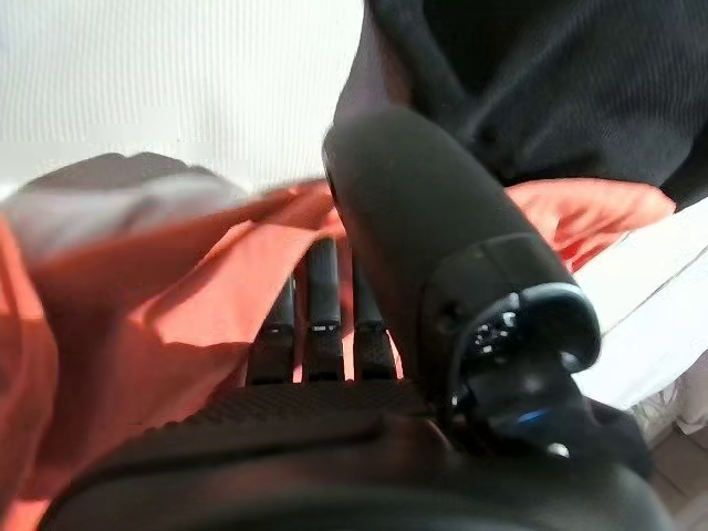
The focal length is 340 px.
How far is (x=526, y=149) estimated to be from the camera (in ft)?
0.605

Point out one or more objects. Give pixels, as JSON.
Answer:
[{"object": "orange garment", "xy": [166, 288]}]

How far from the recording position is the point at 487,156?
0.181 metres

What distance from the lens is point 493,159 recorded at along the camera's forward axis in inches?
7.13
